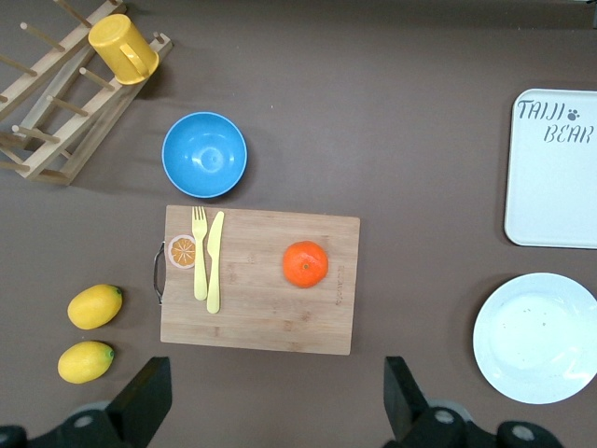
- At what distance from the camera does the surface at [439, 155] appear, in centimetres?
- 62.3 centimetres.
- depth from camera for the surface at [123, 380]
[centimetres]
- 63.7 centimetres.
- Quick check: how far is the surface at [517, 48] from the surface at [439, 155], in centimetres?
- 22.7 centimetres.
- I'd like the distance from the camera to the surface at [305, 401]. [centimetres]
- 63.8 centimetres.
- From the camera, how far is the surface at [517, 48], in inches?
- 24.3 inches.
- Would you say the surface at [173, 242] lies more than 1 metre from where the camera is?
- No.
